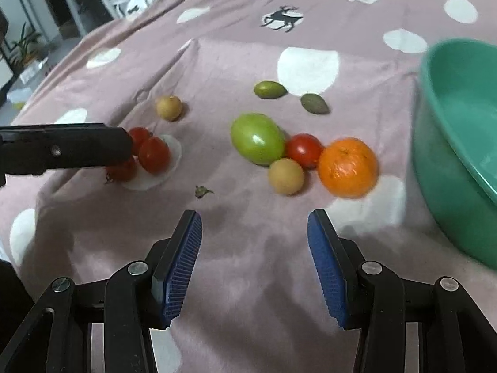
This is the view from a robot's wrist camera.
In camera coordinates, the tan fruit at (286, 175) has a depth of 20 centimetres.
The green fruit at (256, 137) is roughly 5 centimetres across.
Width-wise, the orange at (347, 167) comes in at 4 centimetres.
